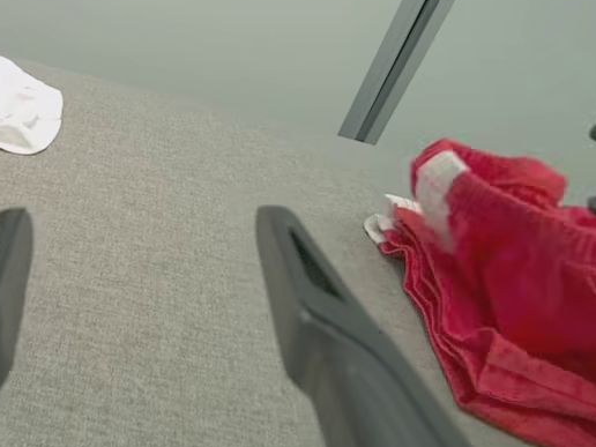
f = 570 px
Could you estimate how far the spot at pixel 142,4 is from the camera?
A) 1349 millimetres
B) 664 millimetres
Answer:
B
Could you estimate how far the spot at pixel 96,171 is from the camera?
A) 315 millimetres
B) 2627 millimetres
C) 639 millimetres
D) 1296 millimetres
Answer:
A
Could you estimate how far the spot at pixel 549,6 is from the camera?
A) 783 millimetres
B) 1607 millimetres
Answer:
A
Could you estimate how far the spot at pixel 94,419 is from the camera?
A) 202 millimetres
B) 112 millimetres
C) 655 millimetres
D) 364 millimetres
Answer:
A
